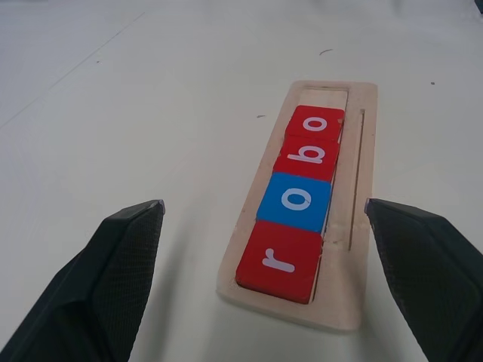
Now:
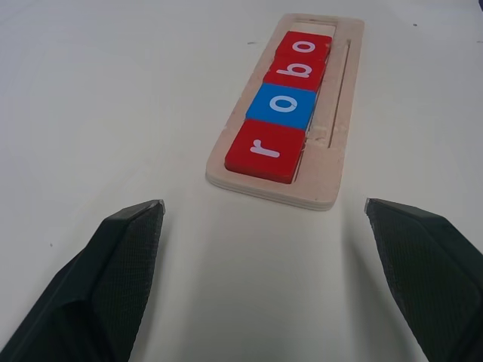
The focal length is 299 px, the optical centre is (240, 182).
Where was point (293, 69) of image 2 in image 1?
[304, 153]
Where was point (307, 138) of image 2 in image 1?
[324, 241]
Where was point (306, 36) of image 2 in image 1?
[317, 110]
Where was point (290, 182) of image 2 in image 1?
[307, 301]
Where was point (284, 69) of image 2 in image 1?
[295, 154]
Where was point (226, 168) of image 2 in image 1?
[238, 284]
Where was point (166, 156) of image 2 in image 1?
[174, 260]
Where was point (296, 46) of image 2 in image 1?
[307, 123]
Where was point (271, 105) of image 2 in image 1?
[283, 202]
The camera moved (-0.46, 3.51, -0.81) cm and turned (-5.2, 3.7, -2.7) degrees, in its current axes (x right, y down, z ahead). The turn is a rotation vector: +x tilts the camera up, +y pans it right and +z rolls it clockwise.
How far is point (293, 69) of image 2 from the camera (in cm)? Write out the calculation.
Match in image 1: (304, 153)
Lens distortion: small
With the camera's turn undone = (304, 153) rotated by (5.2, -3.7, 2.7) degrees = (287, 128)
Disparity in y = 128 - 69 = 59 px
Pixels from centre = 128 - 182 = -54 px
Depth = (focal length × move down - pixels from centre × move ahead) / disparity = (299 × 3.51 - (-54) × (-0.81)) / 59 = (1049.49 - 43.74) / 59 = 1005.75 / 59 = 17.0 cm
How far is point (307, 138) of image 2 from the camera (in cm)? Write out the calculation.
Match in image 1: (324, 241)
Lens distortion: small
With the camera's turn undone = (324, 241) rotated by (5.2, -3.7, 2.7) degrees = (300, 216)
Disparity in y = 216 - 138 = 78 px
Pixels from centre = 216 - 182 = 34 px
Depth = (focal length × move down - pixels from centre × move ahead) / disparity = (299 × 3.51 - 34 × (-0.81)) / 78 = (1049.49 - (-27.54)) / 78 = 1077.03 / 78 = 13.8 cm
